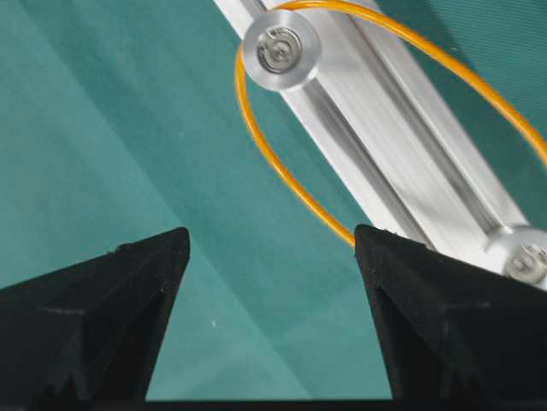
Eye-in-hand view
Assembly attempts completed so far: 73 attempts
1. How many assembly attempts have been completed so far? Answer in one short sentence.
So far, 73 attempts have been completed.
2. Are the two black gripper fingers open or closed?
Open, with fingers apart
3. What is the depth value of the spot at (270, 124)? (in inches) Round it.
12 in
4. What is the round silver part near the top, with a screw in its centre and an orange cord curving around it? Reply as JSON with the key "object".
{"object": "pulley"}
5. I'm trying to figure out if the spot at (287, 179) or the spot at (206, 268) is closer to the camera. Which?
The spot at (287, 179)
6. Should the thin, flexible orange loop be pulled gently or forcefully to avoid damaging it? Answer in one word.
Gently
